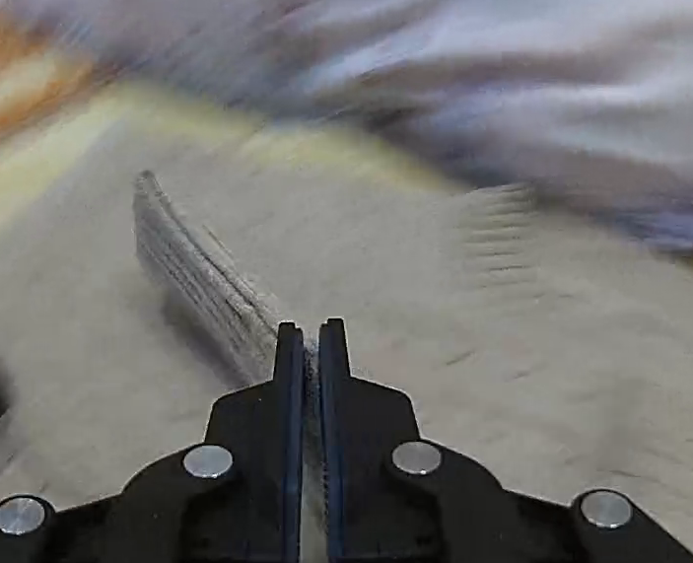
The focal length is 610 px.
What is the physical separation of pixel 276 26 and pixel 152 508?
264 millimetres

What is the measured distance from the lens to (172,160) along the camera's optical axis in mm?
273

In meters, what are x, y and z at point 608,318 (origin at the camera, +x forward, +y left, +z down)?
(0.227, -0.104, 0.018)

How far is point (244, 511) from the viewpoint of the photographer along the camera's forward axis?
0.243 feet

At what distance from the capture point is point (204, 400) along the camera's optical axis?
7.62 inches

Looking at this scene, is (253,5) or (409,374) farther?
(253,5)

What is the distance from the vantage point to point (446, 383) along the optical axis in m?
0.20

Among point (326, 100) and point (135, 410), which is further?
point (326, 100)

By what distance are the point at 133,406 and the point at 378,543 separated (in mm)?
140

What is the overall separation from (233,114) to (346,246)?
0.12m

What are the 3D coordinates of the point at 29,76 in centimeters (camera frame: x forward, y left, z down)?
(33.8, 20.6, -12.7)

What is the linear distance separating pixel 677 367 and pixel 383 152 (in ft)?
0.54

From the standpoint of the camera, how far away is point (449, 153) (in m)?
0.28

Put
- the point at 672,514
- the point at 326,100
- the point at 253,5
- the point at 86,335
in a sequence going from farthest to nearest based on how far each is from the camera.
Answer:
the point at 326,100 → the point at 253,5 → the point at 86,335 → the point at 672,514

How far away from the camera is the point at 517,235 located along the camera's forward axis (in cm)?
25.2

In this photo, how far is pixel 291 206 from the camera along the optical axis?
0.843ft

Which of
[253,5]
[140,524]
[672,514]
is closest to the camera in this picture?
[140,524]

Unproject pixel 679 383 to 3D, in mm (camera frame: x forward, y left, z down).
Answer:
(206, -127, 43)

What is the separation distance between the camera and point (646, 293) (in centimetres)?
23.5

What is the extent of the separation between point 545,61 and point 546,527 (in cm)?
21.3

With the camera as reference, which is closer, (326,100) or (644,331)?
(644,331)

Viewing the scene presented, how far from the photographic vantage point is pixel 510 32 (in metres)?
0.24

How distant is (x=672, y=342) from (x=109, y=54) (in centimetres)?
36.5
